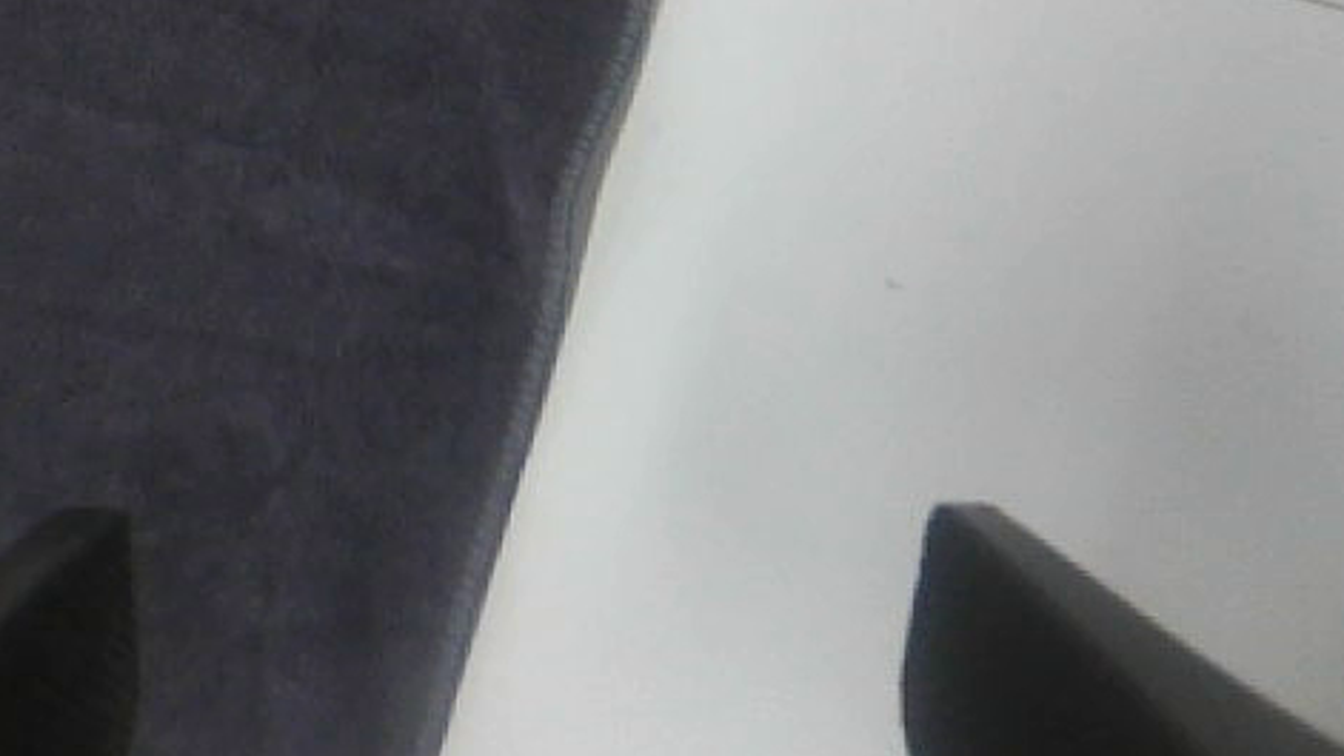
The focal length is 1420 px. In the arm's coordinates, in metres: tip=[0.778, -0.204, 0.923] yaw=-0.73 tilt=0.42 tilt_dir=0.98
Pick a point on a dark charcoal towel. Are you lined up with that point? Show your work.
Dark charcoal towel: at (115, 89)
Where the gripper would land: (551, 424)
Error right in the image ~ -0.107 m
Error up in the image ~ 0.080 m
Image right, in the arm's axes = (cos(yaw), sin(yaw)) = (cos(-0.73), sin(-0.73)) = (0.745, -0.667)
Image up, in the arm's axes = (-sin(yaw), cos(yaw)) = (0.667, 0.745)
Move = error right * image right + error up * image up = -0.107 * (0.745, -0.667) + 0.080 * (0.667, 0.745) = (-0.026, 0.131) m
Goal = tip + move = (0.778, -0.204) + (-0.026, 0.131) = (0.752, -0.073) m
Length of the move = sqrt((-0.026)**2 + 0.131**2) = 0.134 m
Lined up (within 0.02 m)? 0.134 >= 0.02, so no
